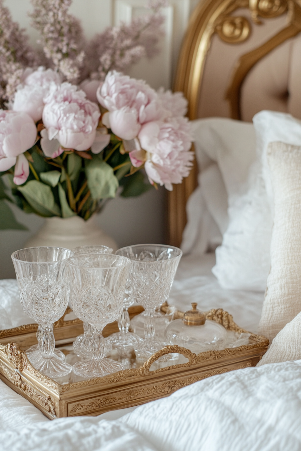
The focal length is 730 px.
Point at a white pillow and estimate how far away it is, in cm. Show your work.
Position in the image: (217, 178)
Edge pixels: (198, 253), (231, 119)
Size in the image = sqrt((231 - 198)^2 + (253 - 119)^2) = 138 px
Actual size ≈ 28.9 cm
Distance = focal length * actual size / size in the image = 730 * 28.9 / 138 = 152.9 cm
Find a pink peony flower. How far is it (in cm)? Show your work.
Position in the image: (165, 150)
Edge pixels: (165, 187), (171, 118)
Size in the image = sqrt((171 - 165)^2 + (187 - 118)^2) = 69 px
Actual size ≈ 11.5 cm
Distance = focal length * actual size / size in the image = 730 * 11.5 / 69 = 121.7 cm
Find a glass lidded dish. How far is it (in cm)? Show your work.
Position in the image: (196, 332)
Edge pixels: (166, 326), (226, 338)
Size in the image = sqrt((226 - 166)^2 + (338 - 326)^2) = 61 px
Actual size ≈ 8.8 cm
Distance = focal length * actual size / size in the image = 730 * 8.8 / 61 = 105.3 cm
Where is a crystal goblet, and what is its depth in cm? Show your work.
Position in the image: (44, 300)
Edge pixels: (39, 247), (50, 377)
Size in the image = sqrt((50 - 39)^2 + (377 - 247)^2) = 130 px
Actual size ≈ 17.7 cm
Distance = focal length * actual size / size in the image = 730 * 17.7 / 130 = 99.4 cm
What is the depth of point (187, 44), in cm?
157.8
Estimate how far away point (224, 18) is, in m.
1.562
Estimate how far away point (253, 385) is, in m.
0.854
